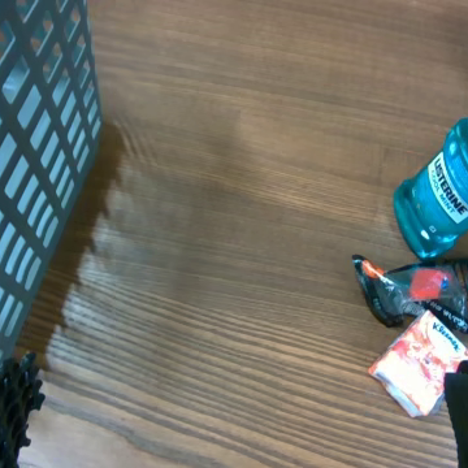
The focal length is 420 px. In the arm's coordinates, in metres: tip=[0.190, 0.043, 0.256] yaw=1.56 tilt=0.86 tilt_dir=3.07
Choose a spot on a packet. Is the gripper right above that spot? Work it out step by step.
Packet: pixel (427, 352)
Spot straight below the gripper: (216, 406)
Offset right in the image ~ 0.171 m
Offset up in the image ~ 0.042 m
Image right, in the arm's axes = (cos(yaw), sin(yaw)) = (cos(1.56), sin(1.56)) = (0.011, 1.000)
Image up, in the arm's axes = (-sin(yaw), cos(yaw)) = (-1.000, 0.011)
Move = offset right * image right + offset up * image up = 0.171 * (0.011, 1.000) + 0.042 * (-1.000, 0.011) = (-0.040, 0.171) m
Target = tip + move = (0.190, 0.043) + (-0.040, 0.171) = (0.150, 0.214) m
Length of the move = sqrt((-0.040)**2 + 0.171**2) = 0.176 m
Lined up (within 0.02 m)? 0.176 >= 0.02, so no
